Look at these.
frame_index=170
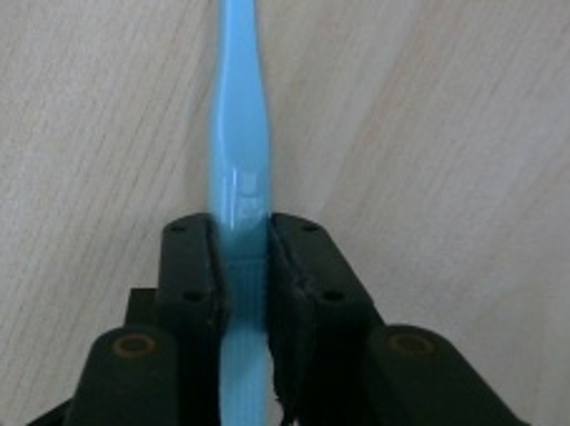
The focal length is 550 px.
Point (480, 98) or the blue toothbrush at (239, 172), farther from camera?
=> Point (480, 98).
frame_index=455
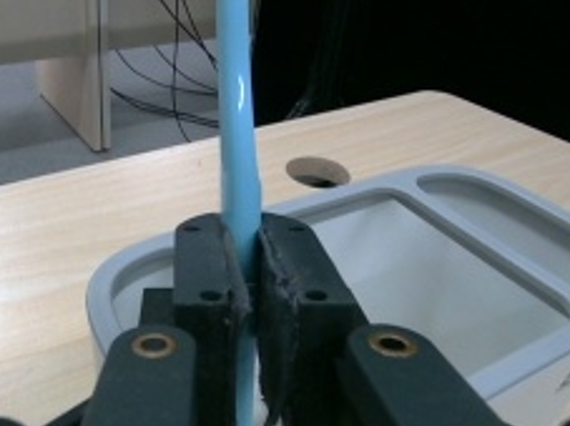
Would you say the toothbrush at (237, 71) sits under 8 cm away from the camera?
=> No.
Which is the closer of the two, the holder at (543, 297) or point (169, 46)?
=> The holder at (543, 297).
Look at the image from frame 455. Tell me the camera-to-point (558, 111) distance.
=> ~111.9 cm.
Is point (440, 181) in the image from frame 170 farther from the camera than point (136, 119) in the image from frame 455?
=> No.
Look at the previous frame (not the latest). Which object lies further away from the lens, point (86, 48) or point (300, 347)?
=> Point (86, 48).
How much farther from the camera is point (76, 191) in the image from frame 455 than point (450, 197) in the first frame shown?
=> 24.5 cm.
